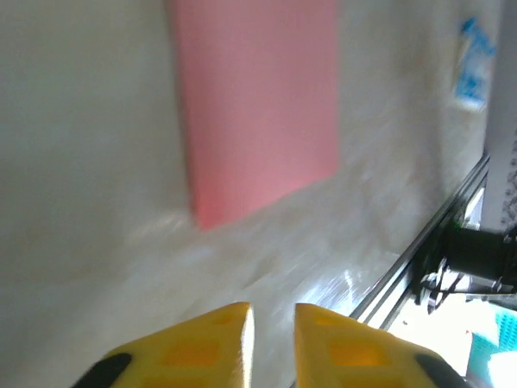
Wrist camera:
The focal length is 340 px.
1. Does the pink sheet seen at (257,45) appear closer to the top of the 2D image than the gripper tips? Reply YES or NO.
YES
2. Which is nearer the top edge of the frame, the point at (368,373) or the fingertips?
the fingertips
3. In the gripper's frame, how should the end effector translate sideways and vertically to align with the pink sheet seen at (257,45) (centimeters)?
left 0.6cm; up 6.7cm
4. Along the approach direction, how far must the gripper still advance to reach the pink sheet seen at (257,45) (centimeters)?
roughly 7.3cm
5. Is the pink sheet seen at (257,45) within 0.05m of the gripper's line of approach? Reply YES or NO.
NO
